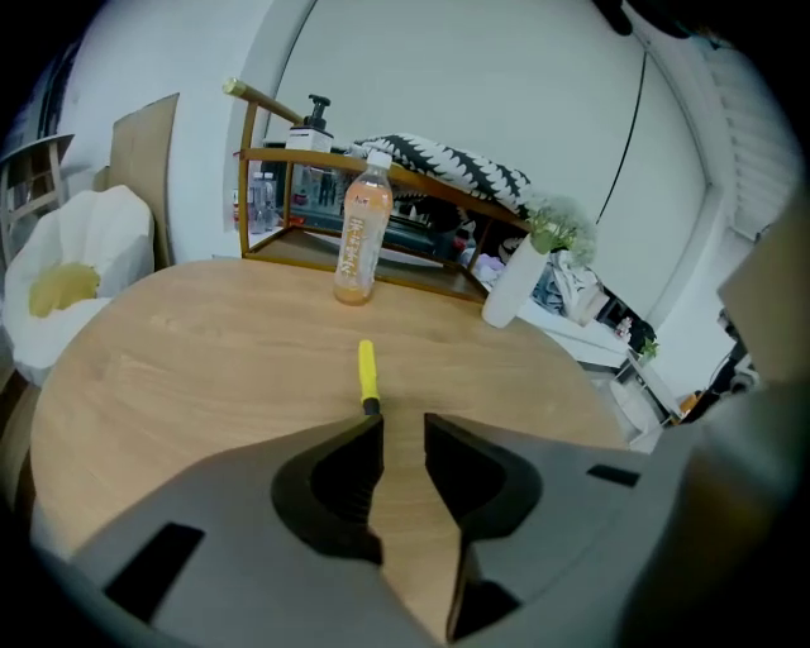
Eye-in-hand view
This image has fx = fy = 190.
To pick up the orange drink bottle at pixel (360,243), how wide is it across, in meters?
approx. 0.056 m
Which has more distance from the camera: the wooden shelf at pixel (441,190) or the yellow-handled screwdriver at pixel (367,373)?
the wooden shelf
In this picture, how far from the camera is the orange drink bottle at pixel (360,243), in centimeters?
approx. 24.1 cm
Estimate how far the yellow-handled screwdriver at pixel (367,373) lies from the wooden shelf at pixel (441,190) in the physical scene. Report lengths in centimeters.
approx. 33.3 cm
